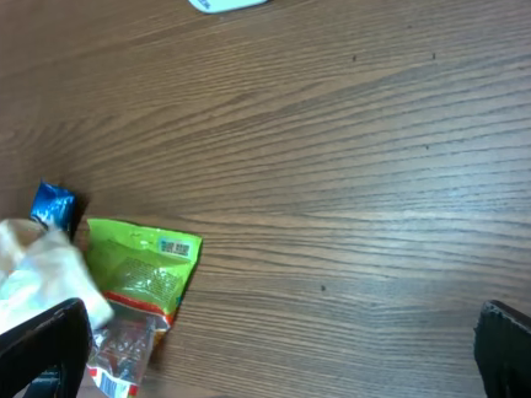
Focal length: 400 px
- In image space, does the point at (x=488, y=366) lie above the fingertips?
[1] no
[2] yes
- 1
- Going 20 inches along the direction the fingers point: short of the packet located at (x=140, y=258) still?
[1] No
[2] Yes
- 1
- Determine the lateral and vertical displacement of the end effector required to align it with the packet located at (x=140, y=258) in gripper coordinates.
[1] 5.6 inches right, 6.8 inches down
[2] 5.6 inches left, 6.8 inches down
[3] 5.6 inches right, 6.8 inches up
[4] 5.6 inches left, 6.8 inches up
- 2
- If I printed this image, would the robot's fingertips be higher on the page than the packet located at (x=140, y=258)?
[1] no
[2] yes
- 1
